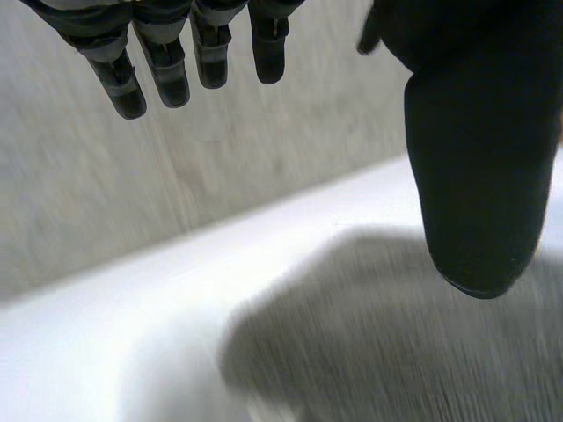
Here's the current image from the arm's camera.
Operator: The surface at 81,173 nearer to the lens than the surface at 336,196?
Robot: Yes.
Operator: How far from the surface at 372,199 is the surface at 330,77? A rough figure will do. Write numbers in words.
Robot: Two hundred seventy-seven millimetres.
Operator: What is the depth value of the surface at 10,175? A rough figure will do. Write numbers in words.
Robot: Four hundred ninety-two millimetres.
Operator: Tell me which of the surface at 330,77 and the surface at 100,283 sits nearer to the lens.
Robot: The surface at 100,283.
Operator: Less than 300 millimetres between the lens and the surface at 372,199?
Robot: No.
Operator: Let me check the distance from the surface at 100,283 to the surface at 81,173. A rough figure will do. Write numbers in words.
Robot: One hundred seventy-four millimetres.
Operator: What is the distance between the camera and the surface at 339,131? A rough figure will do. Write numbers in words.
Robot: Seven hundred sixty-four millimetres.
